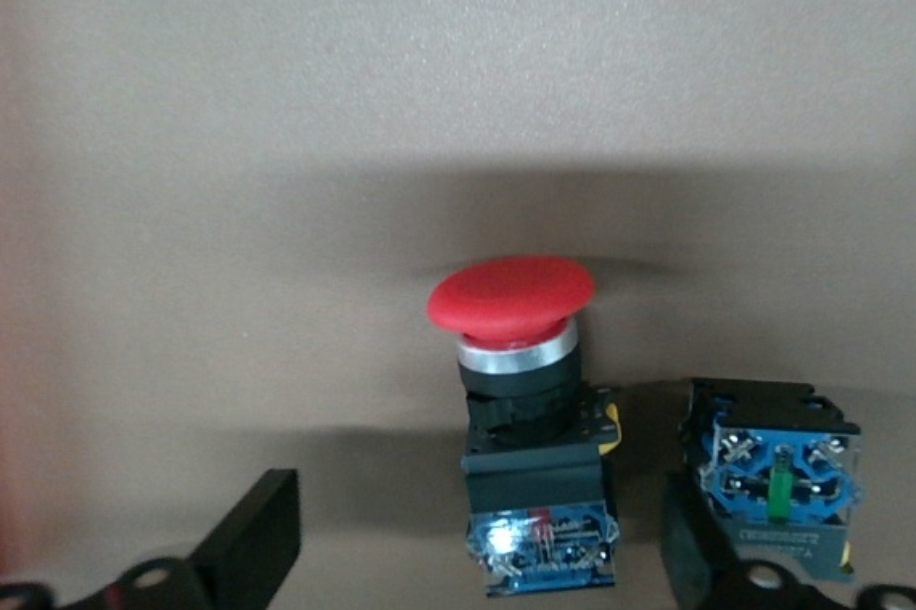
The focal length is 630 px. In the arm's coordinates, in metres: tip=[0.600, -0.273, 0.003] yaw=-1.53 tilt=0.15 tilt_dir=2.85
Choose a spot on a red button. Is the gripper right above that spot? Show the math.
Red button: pixel (512, 298)
Where the gripper would land: (480, 485)
Error right in the image ≈ 0.010 m
Error up in the image ≈ 0.056 m
Image right, in the arm's axes = (cos(yaw), sin(yaw)) = (cos(-1.53), sin(-1.53)) = (0.041, -0.999)
Image up, in the arm's axes = (-sin(yaw), cos(yaw)) = (0.999, 0.041)
Move = error right × image right + error up × image up = 0.010 × (0.041, -0.999) + 0.056 × (0.999, 0.041) = (0.056, -0.008) m
Target = tip + move = (0.600, -0.273) + (0.056, -0.008) = (0.656, -0.281) m
Distance to move = √(0.056² + (-0.008)²) = 0.057 m
Lined up (within 0.02 m)? 0.057 ≥ 0.02, so no
